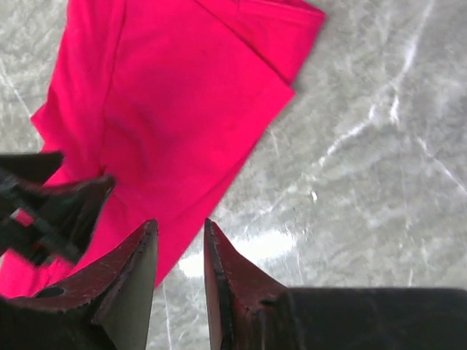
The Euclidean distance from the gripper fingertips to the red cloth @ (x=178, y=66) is 22 cm.
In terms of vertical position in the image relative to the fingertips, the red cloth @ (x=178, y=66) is further up.
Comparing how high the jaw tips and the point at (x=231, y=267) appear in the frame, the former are higher.
